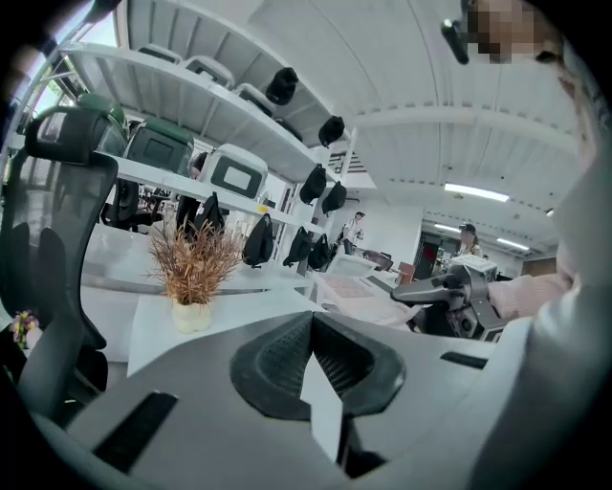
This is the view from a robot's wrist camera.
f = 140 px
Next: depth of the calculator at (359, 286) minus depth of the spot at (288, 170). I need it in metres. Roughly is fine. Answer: -0.96 metres.
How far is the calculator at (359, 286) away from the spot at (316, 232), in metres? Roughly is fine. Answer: 0.81 metres.
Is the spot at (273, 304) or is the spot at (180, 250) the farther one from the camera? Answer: The spot at (273, 304).
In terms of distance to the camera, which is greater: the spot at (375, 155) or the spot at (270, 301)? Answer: The spot at (375, 155).
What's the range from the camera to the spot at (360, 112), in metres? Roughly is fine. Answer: 1.66 metres.
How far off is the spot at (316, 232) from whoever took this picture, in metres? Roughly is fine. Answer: 1.03 metres.
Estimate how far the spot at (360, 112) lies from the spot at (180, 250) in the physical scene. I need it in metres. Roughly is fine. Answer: 2.63 metres.
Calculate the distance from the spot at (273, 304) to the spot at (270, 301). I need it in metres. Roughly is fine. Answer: 0.02 metres.
